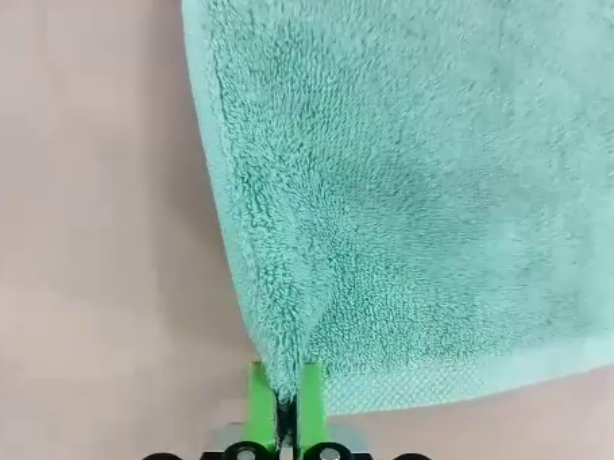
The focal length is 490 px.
Guess how far point column 477, row 425 is from the lens. Reply in plain English. The distance from the camera to point column 477, row 425 is 19.9 cm.
Is the towel at column 460, row 126 in excess of 20 cm from the lens? Reply YES or NO. NO
Is it more than 8 cm from the camera to point column 38, row 343? Reply YES or NO. YES
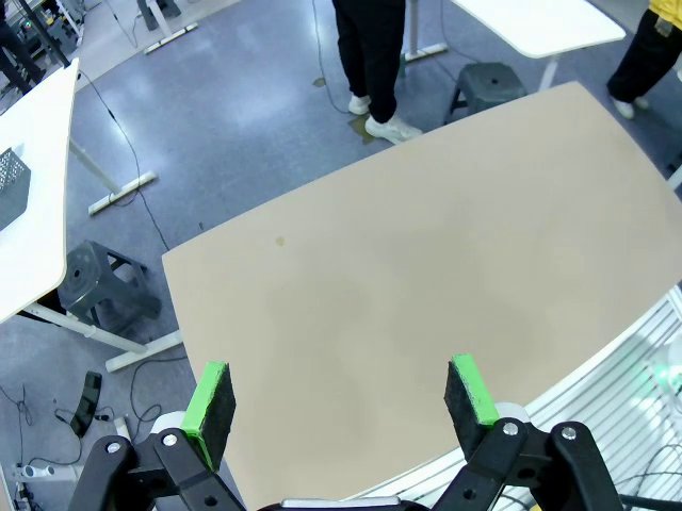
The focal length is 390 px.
Guess how far the dark stool at column 108, row 289 is from the lens. Reply in plain English. The distance from the camera to the dark stool at column 108, row 289 is 140.1 cm.
Is the bare tan table at column 405, row 267 in excess of 200 cm from the lens? Reply YES or NO. NO
Is it more than 280 cm from the camera to point column 415, row 26? Reply YES or NO. NO
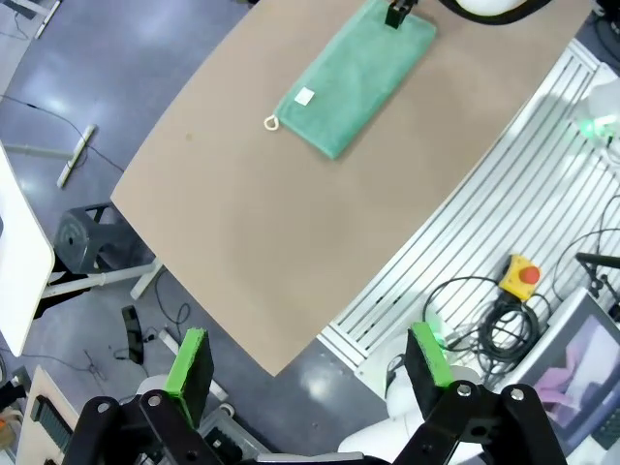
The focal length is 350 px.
Guess how far point column 74, row 89 is from the lens. Reply in plain English. The distance from the camera to point column 74, row 89 is 192.2 cm.
Is the long towel at column 353, row 77 in excess of 80 cm from the lens? Reply YES or NO. NO
Is it more than 32 cm from the camera to point column 601, row 109? Reply YES or NO. YES
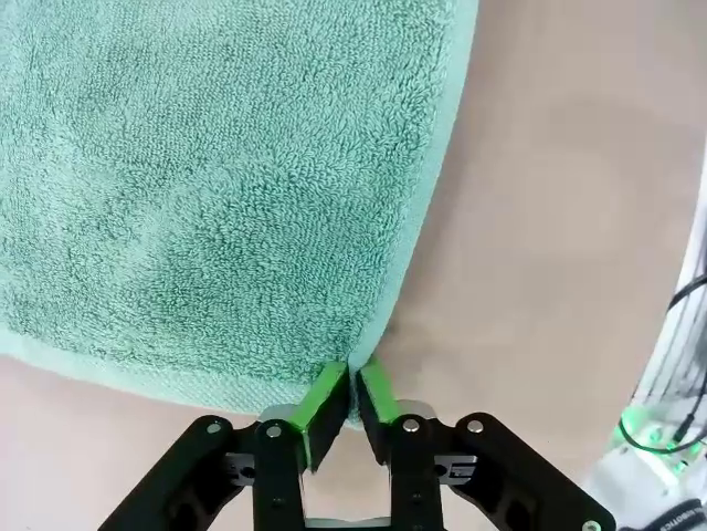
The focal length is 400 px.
Guess how far point column 491, row 242 is from the lens. Reply in plain English. The distance from the camera to point column 491, row 242 is 14.1 cm.
Is the towel at column 221, row 187 in excess of 8 cm from the lens? Reply YES or NO. YES
Is it more than 30 cm from the camera to point column 255, row 136? Reply YES or NO. NO
